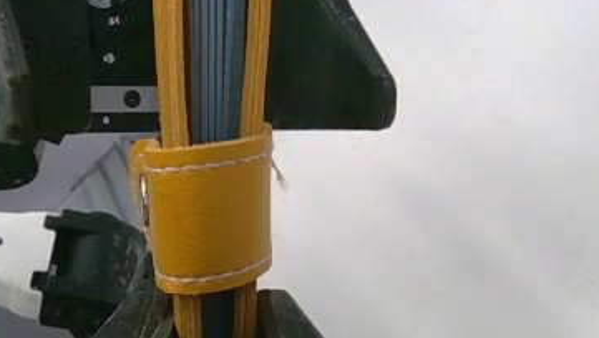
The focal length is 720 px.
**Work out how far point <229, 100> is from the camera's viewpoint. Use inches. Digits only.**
4.5

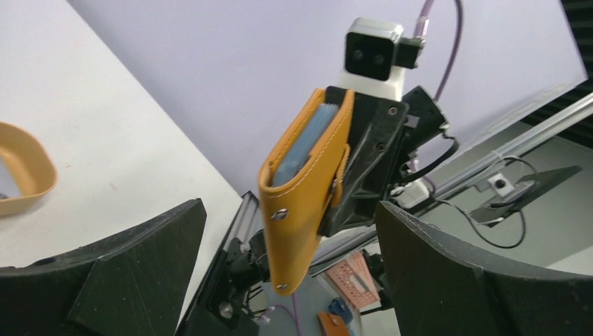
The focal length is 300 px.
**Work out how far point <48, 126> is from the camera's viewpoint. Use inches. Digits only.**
17.4

